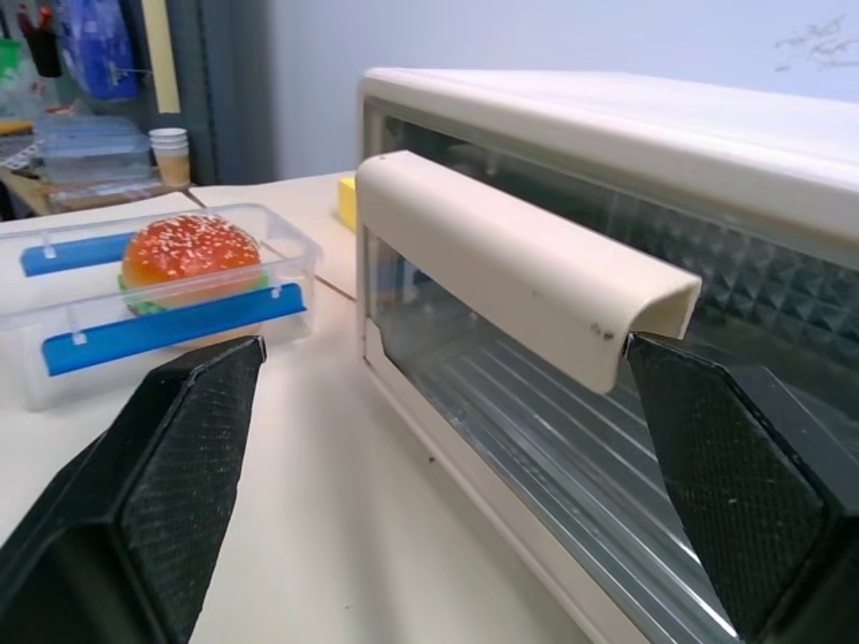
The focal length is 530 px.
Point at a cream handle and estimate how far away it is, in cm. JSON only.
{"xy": [517, 269], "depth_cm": 12.3}
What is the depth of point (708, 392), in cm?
7.4
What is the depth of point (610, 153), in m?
0.143
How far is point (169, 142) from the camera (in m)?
1.028
